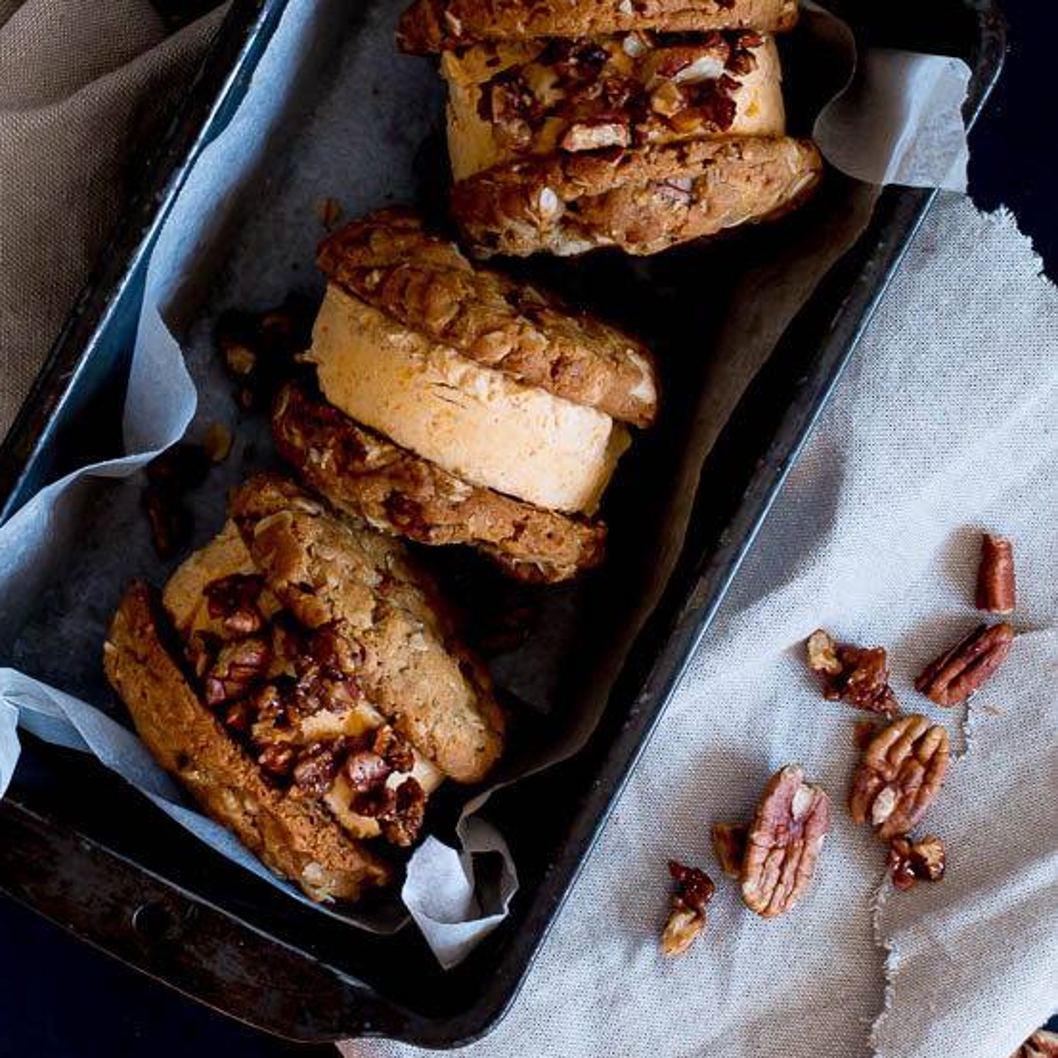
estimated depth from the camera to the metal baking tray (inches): 18
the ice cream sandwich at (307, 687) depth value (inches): 18
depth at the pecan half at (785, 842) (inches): 21
